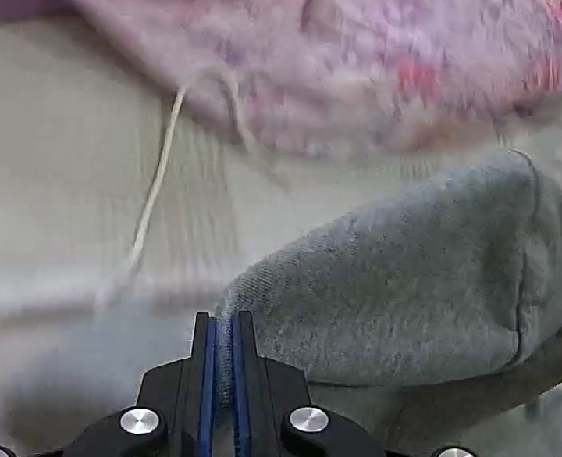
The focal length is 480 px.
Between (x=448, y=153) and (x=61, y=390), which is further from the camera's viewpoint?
(x=448, y=153)

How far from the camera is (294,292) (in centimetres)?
12.5

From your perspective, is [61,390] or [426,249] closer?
[426,249]

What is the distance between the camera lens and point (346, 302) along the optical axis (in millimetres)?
130

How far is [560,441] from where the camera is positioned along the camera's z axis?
311 mm

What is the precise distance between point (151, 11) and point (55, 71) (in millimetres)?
97

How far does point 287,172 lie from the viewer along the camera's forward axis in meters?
0.377

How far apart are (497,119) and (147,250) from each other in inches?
13.98

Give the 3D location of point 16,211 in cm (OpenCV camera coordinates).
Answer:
(-17.8, -1.0, 28.8)

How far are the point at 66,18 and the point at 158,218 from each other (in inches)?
9.27

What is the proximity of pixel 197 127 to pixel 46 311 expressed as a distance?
0.611 feet

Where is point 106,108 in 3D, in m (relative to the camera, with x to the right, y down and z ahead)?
(-0.137, -0.095, 0.352)

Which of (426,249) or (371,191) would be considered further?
(371,191)

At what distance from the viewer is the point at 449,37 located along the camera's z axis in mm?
410

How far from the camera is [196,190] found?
0.343 meters

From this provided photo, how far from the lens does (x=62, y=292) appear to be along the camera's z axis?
0.898ft

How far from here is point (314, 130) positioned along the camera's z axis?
38.2 cm

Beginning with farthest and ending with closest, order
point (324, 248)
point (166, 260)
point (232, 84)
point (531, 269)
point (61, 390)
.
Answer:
point (232, 84)
point (166, 260)
point (61, 390)
point (531, 269)
point (324, 248)

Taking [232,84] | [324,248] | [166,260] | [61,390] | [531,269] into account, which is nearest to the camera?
[324,248]

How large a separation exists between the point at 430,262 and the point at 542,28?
0.450 m

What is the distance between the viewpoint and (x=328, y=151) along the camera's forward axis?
15.32 inches

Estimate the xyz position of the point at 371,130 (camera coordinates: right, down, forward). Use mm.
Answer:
(76, -81, 389)

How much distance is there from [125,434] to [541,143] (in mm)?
597
